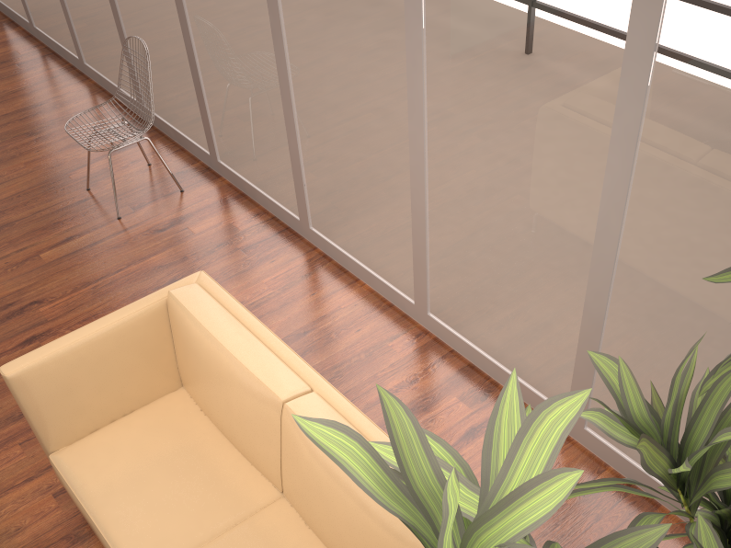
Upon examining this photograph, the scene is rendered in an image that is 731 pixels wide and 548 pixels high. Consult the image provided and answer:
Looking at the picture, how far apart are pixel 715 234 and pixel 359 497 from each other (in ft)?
4.44

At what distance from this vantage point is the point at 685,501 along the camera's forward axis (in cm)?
190

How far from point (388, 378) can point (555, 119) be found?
1.58 metres

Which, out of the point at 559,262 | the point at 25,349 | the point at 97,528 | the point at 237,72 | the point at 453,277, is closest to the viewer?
the point at 97,528

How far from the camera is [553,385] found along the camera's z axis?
11.4 ft

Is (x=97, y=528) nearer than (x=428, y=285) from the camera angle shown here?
Yes

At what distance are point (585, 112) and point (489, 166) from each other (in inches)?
22.4

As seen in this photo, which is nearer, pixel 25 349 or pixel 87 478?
pixel 87 478

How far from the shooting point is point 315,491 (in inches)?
102

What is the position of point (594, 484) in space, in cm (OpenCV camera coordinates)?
(53, 49, 183)

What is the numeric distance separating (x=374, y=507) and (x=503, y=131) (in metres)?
1.49

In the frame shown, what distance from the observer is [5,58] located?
719 cm

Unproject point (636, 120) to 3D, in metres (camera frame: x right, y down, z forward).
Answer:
(0.84, -0.47, 2.55)

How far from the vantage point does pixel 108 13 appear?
580 centimetres

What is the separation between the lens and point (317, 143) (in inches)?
167

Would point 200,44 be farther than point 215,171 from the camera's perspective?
No

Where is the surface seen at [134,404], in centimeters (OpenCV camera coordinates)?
(-94, 53, 329)

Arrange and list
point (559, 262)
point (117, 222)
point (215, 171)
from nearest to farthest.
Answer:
point (559, 262)
point (117, 222)
point (215, 171)

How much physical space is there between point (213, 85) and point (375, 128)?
1.58 meters

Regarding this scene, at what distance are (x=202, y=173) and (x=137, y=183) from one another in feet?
1.40

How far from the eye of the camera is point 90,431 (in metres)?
3.21

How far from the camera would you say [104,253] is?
4.88 metres

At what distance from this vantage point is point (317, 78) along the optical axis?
398 cm
